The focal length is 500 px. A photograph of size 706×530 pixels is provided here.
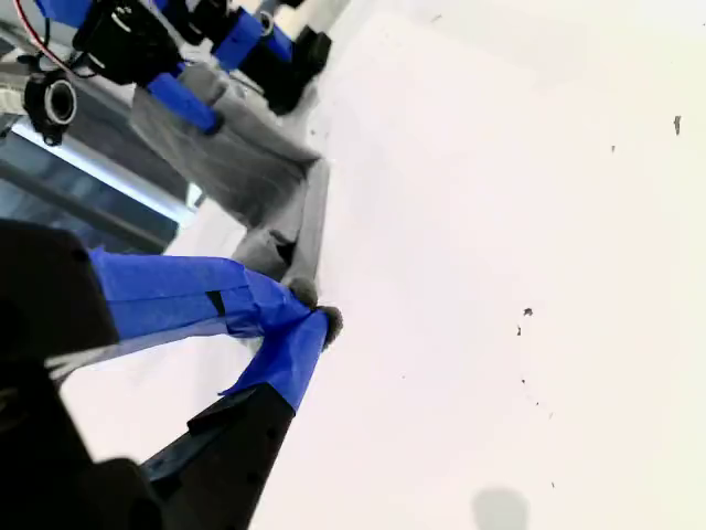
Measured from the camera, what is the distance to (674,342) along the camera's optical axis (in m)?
0.162

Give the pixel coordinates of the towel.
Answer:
(248, 166)

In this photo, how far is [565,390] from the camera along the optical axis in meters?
0.181

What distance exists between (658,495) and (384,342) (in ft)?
0.479

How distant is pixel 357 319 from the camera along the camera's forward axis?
29.8cm

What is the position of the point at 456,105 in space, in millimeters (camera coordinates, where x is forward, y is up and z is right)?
(328, 104, 65)

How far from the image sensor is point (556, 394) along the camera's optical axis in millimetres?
183

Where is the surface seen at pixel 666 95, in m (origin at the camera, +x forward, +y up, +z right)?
(0.209, 0.071, 0.130)

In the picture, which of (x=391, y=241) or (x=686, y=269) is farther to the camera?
(x=391, y=241)

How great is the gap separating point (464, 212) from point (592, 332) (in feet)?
0.352

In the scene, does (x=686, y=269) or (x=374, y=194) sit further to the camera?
(x=374, y=194)

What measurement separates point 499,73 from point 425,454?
226 mm

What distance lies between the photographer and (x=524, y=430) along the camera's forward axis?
0.185 m

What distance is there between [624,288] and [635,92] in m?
0.097

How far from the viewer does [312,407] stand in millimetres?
286

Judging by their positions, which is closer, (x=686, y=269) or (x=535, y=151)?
(x=686, y=269)

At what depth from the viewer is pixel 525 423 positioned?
0.186 metres

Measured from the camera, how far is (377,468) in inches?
8.93
